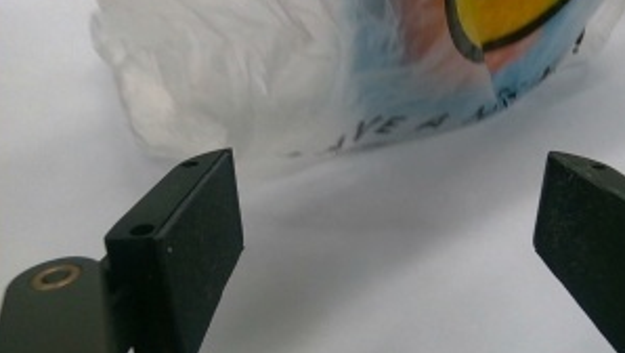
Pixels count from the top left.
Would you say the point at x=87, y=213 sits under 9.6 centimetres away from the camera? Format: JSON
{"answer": false}

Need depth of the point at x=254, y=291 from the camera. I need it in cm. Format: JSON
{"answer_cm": 17.1}

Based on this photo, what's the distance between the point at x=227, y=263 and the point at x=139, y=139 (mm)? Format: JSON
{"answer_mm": 142}

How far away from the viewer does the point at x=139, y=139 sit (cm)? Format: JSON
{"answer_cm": 22.2}

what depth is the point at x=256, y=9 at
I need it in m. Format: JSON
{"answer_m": 0.137}

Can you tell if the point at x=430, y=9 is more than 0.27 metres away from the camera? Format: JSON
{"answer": false}

